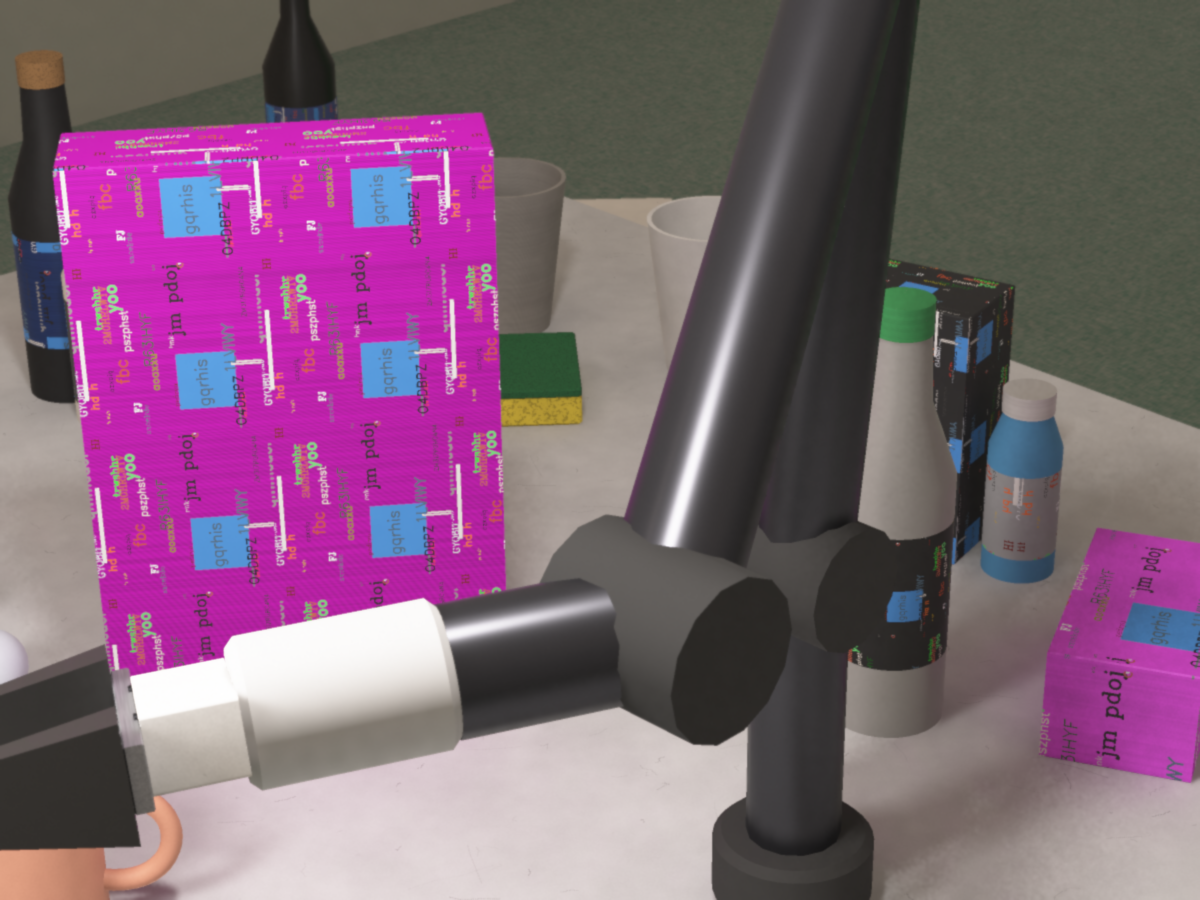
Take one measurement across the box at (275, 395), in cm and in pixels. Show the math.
True size ~ 20.2 cm
Opposite edges: (79, 405), (499, 384)
Size in pixels = sqrt((499 - 79)**2 + (405 - 384)**2) = 421 px
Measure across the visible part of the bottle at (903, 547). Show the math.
True size ~ 23.5 cm
Opposite edges: (891, 737), (920, 289)
Size in pixels = sqrt((920 - 891)**2 + (737 - 289)**2) = 449 px
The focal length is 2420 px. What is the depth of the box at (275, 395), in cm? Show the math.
Depth = focal length * true size / size in pixels = 2420 * 20.2 / 421 = 116.1 cm
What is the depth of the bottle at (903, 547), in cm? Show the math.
Depth = focal length * true size / size in pixels = 2420 * 23.5 / 449 = 126.7 cm
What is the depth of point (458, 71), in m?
5.24
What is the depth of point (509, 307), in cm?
170.5
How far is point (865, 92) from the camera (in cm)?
87.2
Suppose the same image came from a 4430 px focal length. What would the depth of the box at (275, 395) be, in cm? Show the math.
Depth = focal length * true size / size in pixels = 4430 * 20.2 / 421 = 212.6 cm
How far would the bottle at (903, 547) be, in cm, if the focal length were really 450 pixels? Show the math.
Depth = focal length * true size / size in pixels = 450 * 23.5 / 449 = 23.6 cm
